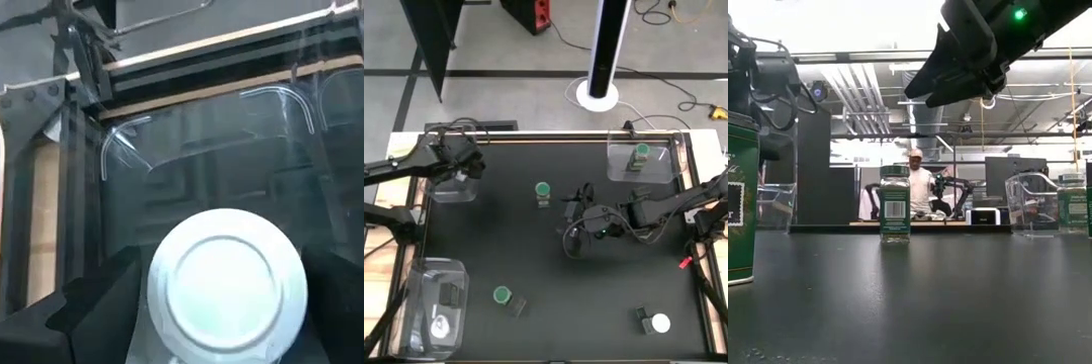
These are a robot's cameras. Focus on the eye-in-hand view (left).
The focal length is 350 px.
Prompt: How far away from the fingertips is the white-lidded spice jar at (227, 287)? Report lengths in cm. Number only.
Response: 2.4

